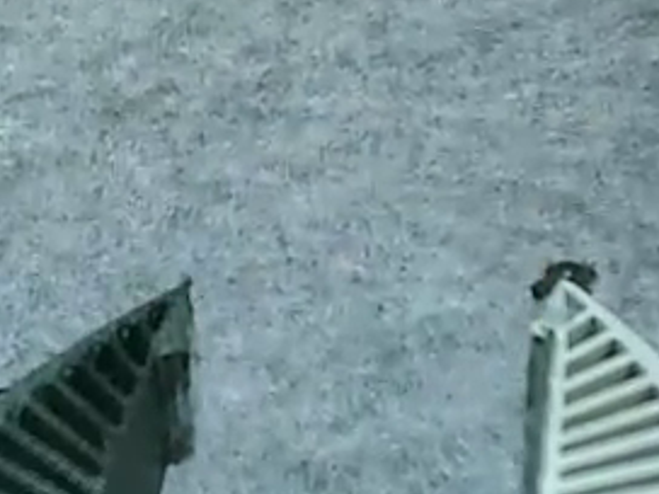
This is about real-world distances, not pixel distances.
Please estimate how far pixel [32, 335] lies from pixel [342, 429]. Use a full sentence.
Taking depth into account, pixel [32, 335] and pixel [342, 429] are 63 millimeters apart.
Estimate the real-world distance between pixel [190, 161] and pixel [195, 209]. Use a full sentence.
Pixel [195, 209] lies at a distance from pixel [190, 161] of about 10 millimeters.
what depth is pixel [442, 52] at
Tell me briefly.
From the lens, pixel [442, 52] is about 215 millimeters away.
